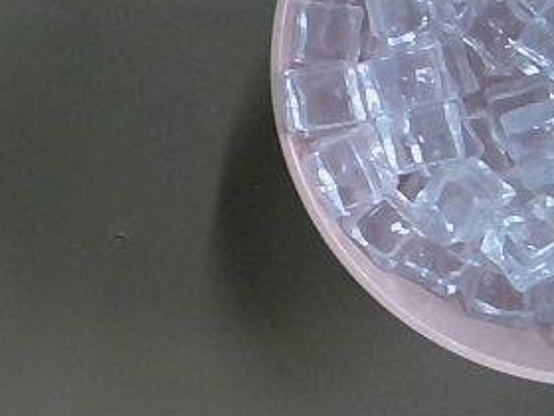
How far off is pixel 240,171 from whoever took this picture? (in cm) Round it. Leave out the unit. 39
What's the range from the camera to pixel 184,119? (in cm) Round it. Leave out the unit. 39
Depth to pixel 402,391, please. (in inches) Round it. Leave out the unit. 15
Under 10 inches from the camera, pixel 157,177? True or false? False.
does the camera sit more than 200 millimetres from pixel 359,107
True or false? True.
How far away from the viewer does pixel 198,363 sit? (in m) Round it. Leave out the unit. 0.39
